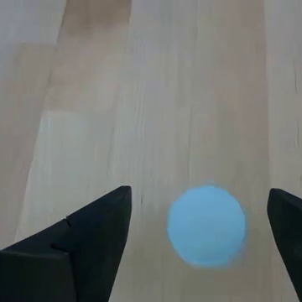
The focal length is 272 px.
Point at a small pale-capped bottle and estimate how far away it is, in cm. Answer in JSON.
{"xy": [206, 227], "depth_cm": 8.9}
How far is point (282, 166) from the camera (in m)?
0.16
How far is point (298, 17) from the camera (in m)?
0.18
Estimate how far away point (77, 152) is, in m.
0.16
